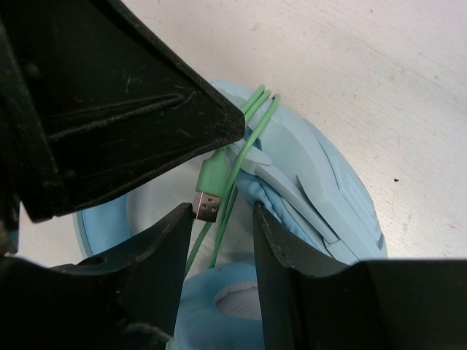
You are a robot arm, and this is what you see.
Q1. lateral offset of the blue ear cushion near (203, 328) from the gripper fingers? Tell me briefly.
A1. Around 0.8 centimetres left.

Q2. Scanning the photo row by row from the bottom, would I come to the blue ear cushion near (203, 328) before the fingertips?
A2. Yes.

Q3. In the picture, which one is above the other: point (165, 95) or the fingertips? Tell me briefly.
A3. In the picture, point (165, 95) is above the fingertips.

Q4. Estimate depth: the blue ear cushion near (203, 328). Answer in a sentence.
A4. It's 14.0 centimetres away.

